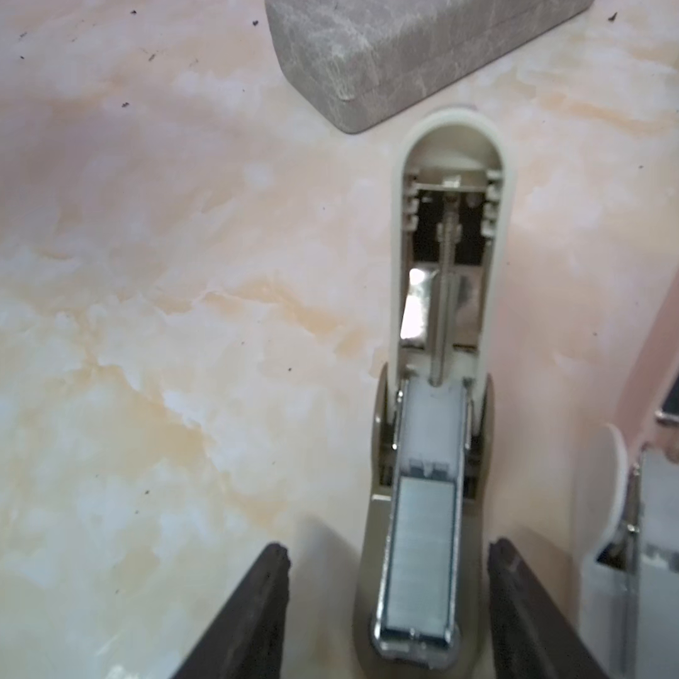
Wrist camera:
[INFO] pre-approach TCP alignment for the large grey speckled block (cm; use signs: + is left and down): (-0.3, -11.0)
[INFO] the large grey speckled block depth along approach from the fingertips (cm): 12.9
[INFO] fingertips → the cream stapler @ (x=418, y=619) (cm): 1.4
